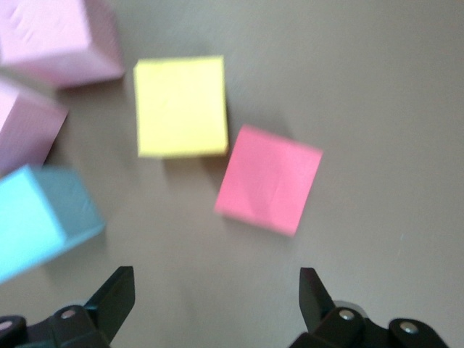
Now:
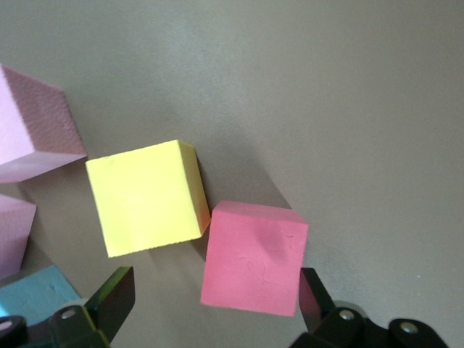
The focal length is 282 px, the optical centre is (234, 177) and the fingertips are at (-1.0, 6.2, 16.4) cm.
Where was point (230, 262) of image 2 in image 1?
[247, 177]
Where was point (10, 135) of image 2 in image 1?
[68, 29]
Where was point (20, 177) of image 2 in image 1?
[61, 79]
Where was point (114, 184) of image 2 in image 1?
[157, 88]
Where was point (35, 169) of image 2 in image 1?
[77, 76]
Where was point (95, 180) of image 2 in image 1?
[141, 82]
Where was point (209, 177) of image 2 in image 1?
[233, 117]
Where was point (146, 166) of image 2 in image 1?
[189, 77]
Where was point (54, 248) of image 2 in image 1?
[77, 154]
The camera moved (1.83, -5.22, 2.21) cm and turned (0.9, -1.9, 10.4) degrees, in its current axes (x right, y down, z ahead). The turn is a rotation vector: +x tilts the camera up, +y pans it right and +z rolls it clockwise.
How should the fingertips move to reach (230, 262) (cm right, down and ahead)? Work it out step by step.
Same point in image 1: (247, 177)
Lens distortion: small
Without the rotation = (247, 177) rotated by (-0.9, 1.9, -10.4) degrees = (257, 178)
Parallax in y = 178 - 262 = -84 px
Pixels from centre = 178 - 177 = 1 px
Depth = (focal length · move down - pixels from centre · move ahead) / parallax = (282 · (-5.22) - 1 · 2.21) / (-84) = (-1472.04 - 2.21) / (-84) = -1474.25 / (-84) = 17.6 cm
Right of the camera = (x - centre x) · depth / focal length = (230 - 234) · 17.6 / 282 = -0.2 cm
Down from the camera = (y - centre y) · depth / focal length = (262 - 177) · 17.6 / 282 = 5.3 cm
From the fingertips = (right, down, depth) - fingertips = (-0.2, 5.3, 17.6) - (-1.0, 6.2, 16.4) = (0.8, -0.9, 1.2) cm
Is that point where the fingertips would close? maybe
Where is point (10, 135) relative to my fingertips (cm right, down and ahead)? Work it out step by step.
Same point in image 1: (68, 29)
Lens distortion: small
Without the rotation = (68, 29) rotated by (-0.9, 1.9, -10.4) degrees = (59, 68)
Parallax in y = 68 - 135 = -67 px
Pixels from centre = 68 - 177 = -109 px
Depth = (focal length · move down - pixels from centre · move ahead) / parallax = (282 · (-5.22) - (-109) · 2.21) / (-67) = (-1472.04 - (-240.89)) / (-67) = -1231.15 / (-67) = 18.4 cm
Right of the camera ≈ -14.8 cm
Down from the camera ≈ -2.7 cm
From the fingertips = (right, down, depth) - fingertips = (-14.8, -2.7, 18.4) - (-1.0, 6.2, 16.4) = (-13.8, -8.9, 2.0) cm
Is that point where the fingertips would close? no
